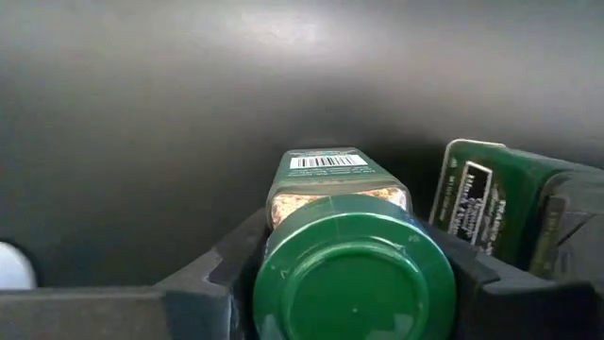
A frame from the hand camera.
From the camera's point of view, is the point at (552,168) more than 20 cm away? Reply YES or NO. NO
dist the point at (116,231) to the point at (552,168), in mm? ~223 mm
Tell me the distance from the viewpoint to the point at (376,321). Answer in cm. ~6.6 cm
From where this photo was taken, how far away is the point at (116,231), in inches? ~7.6 in
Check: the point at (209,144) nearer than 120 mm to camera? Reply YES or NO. NO
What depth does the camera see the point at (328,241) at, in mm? ~66 mm
